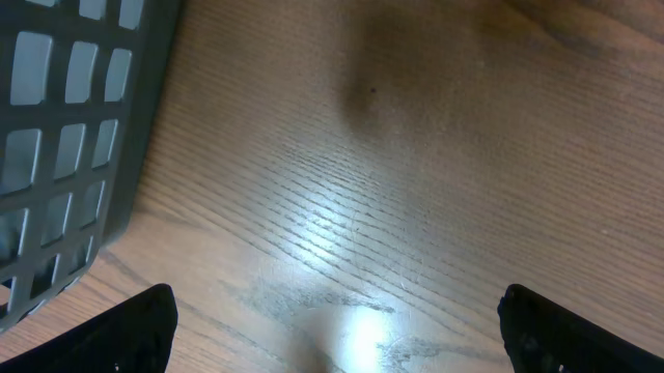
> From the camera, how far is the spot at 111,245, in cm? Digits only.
24.9
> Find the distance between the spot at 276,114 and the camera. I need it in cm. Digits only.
20.7
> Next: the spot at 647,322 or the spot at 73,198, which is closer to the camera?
spot at 73,198
